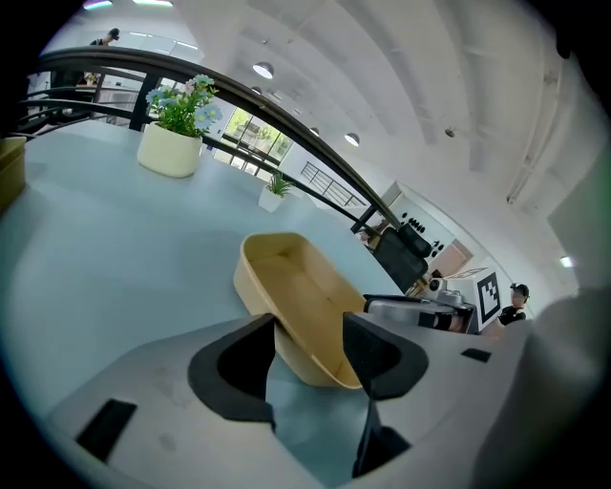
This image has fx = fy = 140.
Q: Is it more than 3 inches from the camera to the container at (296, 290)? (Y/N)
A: Y.
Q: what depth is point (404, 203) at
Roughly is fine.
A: 186 inches.
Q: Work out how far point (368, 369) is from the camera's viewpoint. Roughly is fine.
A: 2 inches.
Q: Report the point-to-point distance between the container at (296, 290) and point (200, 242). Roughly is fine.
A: 5 inches.
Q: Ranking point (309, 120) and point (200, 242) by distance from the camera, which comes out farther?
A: Point (309, 120).
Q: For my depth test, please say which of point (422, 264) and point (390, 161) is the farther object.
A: Point (390, 161).
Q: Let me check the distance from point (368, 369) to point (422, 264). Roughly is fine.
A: 53 inches.
